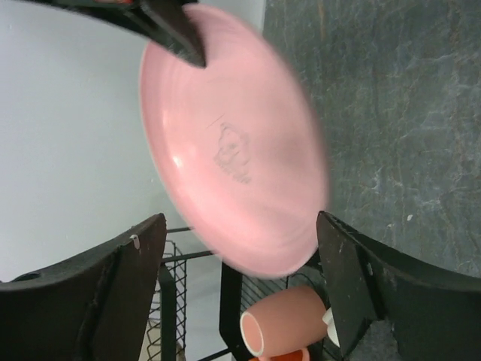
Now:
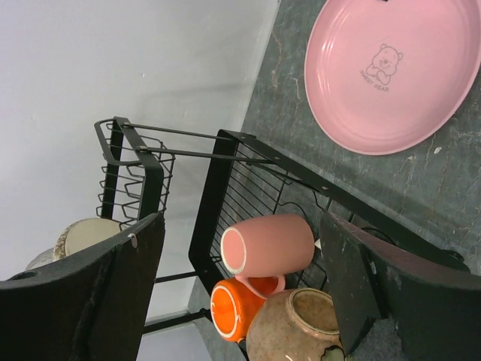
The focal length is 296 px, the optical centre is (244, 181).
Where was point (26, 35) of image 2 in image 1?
[56, 176]
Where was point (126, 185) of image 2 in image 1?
hidden
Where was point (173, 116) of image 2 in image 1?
hidden
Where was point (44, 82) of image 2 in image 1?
[73, 207]
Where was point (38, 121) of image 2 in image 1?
[71, 239]
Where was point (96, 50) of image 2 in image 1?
[110, 171]
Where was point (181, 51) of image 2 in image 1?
hidden
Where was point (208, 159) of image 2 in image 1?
hidden
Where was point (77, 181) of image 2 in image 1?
hidden
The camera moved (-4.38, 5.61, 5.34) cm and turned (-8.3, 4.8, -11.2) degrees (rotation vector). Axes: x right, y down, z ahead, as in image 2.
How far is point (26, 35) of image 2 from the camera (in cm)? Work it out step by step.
In image 1: (56, 176)
Lens distortion: small
Without the rotation = (56, 176) rotated by (8.3, -4.8, 11.2) degrees = (24, 89)
Shift in y = 89 - 35 = 54 px
Pixels from centre = 89 - 181 = -92 px
Depth = (focal length * move down - pixels from centre * move ahead) / shift = (296 * 5.61 - (-92) * 5.34) / 54 = (1660.56 - (-491.28)) / 54 = 2151.84 / 54 = 39.8 cm
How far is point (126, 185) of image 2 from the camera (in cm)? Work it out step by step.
In image 1: hidden, so can't triangulate
Estimated depth ≈ 54.2 cm
